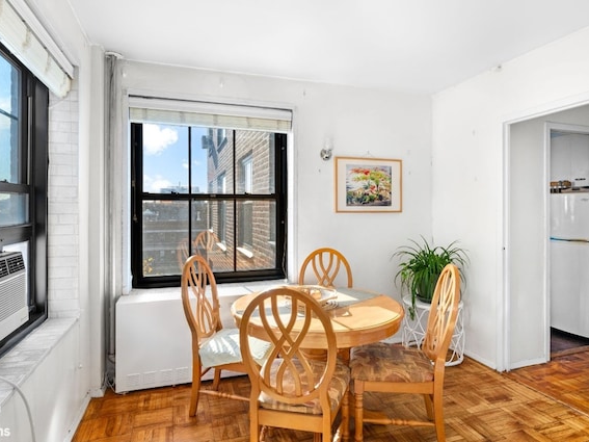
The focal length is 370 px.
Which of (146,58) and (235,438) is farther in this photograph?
(146,58)

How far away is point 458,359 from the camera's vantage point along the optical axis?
10.8 ft

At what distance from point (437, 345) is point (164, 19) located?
2567 mm

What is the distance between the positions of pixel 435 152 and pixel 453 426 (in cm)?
253

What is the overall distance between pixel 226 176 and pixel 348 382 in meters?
2.06

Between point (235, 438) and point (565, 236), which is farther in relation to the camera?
point (565, 236)

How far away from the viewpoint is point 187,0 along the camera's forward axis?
2.14 meters

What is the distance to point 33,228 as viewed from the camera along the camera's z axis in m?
2.20

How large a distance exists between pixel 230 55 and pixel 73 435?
8.99 feet

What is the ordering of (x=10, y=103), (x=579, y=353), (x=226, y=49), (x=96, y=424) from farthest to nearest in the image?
(x=579, y=353)
(x=226, y=49)
(x=96, y=424)
(x=10, y=103)

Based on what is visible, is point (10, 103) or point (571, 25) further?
point (571, 25)

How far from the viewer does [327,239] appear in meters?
3.52

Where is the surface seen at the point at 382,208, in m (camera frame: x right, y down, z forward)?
(0.87, -0.12, 3.70)

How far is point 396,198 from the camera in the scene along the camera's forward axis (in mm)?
3757

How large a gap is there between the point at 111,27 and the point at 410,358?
9.23ft

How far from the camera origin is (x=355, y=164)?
3.60 metres

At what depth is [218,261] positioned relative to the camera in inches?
133

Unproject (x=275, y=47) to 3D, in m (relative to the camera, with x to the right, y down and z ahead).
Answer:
(-0.14, -1.27, 2.74)

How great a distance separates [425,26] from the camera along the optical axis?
2.43 metres

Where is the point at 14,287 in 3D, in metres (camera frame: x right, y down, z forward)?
(-1.29, 0.31, 1.73)

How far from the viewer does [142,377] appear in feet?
9.08

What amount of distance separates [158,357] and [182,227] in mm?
1069

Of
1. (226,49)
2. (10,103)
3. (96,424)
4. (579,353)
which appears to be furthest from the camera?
(579,353)
